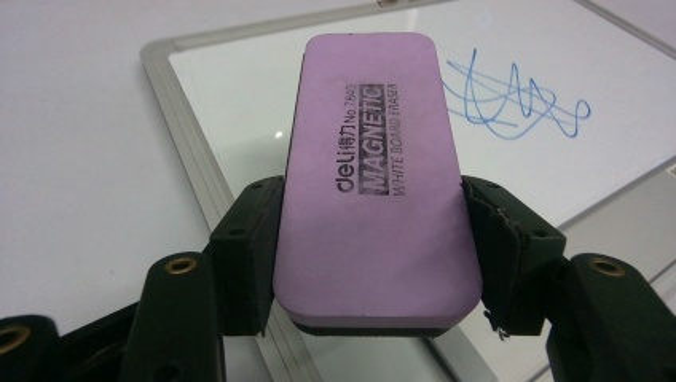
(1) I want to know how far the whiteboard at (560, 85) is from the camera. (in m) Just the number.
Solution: 0.280
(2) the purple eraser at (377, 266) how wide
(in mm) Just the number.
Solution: 45
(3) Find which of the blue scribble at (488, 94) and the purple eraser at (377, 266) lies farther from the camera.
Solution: blue scribble
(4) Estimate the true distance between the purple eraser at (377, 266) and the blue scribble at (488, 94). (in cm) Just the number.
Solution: 22.8
